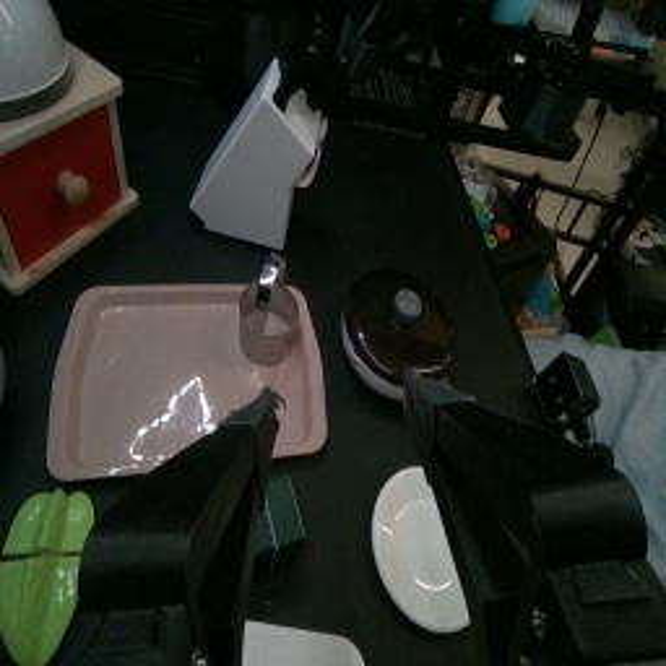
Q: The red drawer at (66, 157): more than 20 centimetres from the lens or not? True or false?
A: True.
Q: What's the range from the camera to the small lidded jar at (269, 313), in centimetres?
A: 34.0
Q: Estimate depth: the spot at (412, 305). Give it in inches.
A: 14.0
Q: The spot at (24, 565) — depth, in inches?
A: 8.3
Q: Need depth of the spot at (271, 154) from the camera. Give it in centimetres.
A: 37.2
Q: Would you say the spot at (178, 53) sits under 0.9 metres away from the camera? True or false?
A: True.
